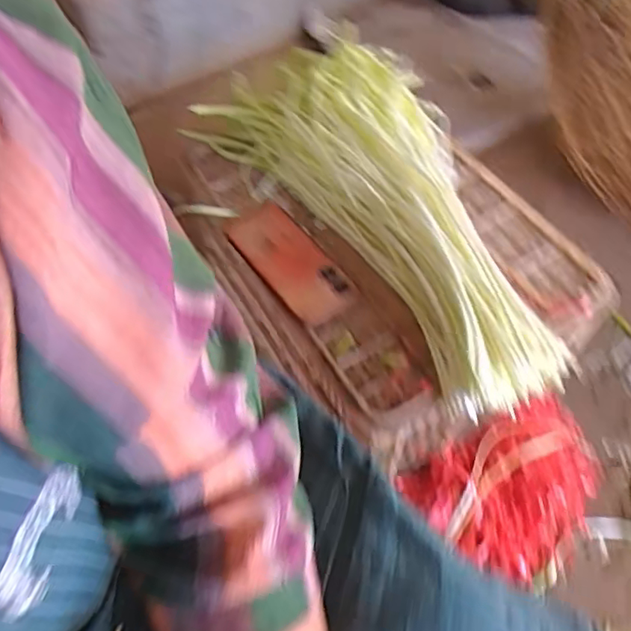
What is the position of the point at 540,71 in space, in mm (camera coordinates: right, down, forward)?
(437, -474, 1072)

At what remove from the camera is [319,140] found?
643 millimetres

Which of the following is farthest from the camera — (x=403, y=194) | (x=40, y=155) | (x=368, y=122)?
(x=368, y=122)

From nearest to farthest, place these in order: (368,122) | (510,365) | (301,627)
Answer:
(301,627), (510,365), (368,122)

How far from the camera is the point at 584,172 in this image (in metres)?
1.030

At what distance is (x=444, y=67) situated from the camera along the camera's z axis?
1.265 metres

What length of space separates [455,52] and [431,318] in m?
0.956

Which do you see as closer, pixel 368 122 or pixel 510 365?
pixel 510 365

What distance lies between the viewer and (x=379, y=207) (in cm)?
60.1

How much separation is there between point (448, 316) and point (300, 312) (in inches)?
5.96

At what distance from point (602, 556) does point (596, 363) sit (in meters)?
0.278

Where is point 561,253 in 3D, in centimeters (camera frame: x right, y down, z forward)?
(28.1, -7.1, 63.1)

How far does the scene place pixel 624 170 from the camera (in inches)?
38.82

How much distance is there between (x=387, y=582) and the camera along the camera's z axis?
288 millimetres

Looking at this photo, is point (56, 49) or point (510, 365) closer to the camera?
point (56, 49)

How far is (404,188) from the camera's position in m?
0.596

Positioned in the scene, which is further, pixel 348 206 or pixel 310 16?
pixel 310 16

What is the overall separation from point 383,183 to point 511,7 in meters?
0.949

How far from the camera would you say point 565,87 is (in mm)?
1032

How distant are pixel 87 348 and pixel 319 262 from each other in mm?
432

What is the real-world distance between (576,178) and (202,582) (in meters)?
1.037

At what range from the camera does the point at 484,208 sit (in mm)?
675

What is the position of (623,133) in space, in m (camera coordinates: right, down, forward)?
(0.540, -0.320, 0.969)
